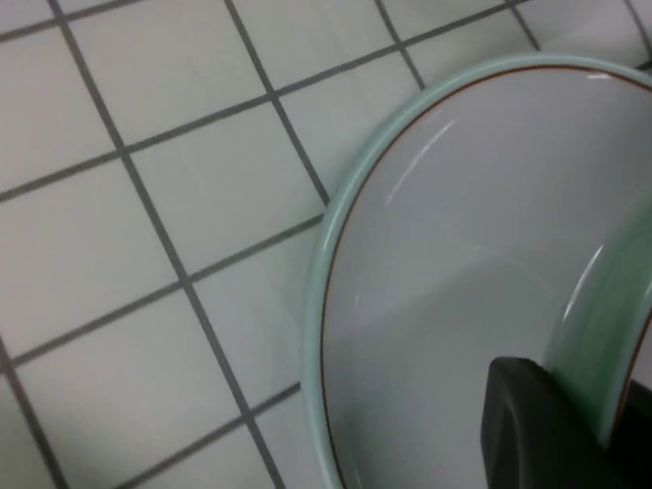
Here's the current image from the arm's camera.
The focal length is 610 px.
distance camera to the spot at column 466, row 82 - 7.1in
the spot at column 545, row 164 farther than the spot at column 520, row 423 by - 3.8in
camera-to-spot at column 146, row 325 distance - 6.0in
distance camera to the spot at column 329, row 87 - 7.1in
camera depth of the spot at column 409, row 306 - 6.9in
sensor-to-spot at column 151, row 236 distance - 6.2in
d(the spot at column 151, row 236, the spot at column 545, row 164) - 4.7in
